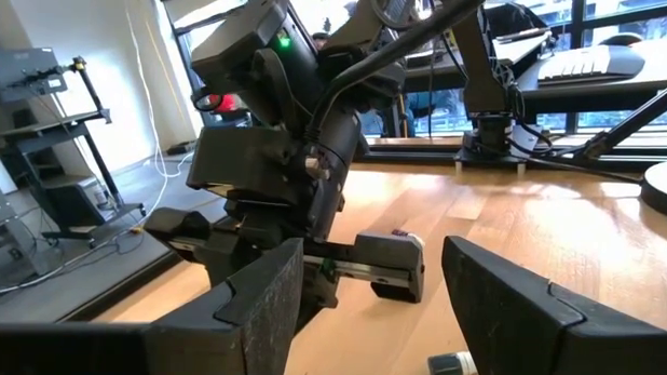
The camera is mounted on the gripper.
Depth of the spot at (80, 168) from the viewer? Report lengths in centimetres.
345.2 cm
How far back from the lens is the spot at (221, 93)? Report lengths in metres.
0.223 m
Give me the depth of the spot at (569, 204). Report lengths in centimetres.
48.7 cm
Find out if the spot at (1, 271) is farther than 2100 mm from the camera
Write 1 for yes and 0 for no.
1
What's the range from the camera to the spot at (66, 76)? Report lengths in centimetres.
319.6 cm
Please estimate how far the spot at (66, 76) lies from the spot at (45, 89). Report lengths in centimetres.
31.4 cm
